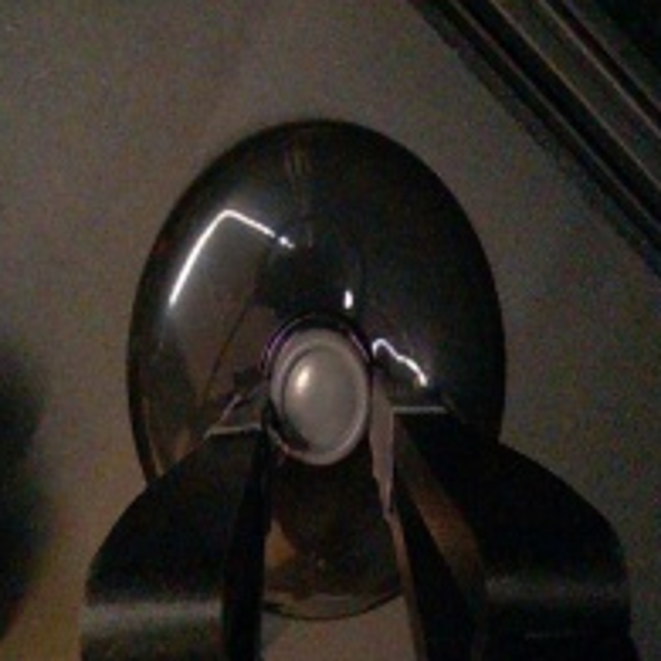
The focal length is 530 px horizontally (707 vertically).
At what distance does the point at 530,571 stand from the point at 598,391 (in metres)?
0.162

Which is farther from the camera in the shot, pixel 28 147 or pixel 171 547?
pixel 28 147

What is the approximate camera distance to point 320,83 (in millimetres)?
193

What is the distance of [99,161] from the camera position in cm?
18.7

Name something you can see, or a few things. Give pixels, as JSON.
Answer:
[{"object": "dark glossy domed pot lid", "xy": [303, 232]}, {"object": "metal knob", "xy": [323, 384]}]

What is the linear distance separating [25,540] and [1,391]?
0.043m

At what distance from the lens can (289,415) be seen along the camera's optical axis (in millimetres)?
130

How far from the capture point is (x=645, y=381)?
0.711 feet

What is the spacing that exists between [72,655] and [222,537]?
0.537ft

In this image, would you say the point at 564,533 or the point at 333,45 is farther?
the point at 333,45

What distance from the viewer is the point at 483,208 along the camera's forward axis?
204 mm

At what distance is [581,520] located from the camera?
0.080m

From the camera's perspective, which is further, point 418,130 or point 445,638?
point 418,130

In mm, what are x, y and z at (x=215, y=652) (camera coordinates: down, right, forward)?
(32, -15, 70)

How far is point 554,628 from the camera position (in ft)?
0.240

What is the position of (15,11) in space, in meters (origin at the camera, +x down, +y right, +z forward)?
(-0.085, -0.112, 0.182)

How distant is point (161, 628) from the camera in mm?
69

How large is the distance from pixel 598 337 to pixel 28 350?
217 mm
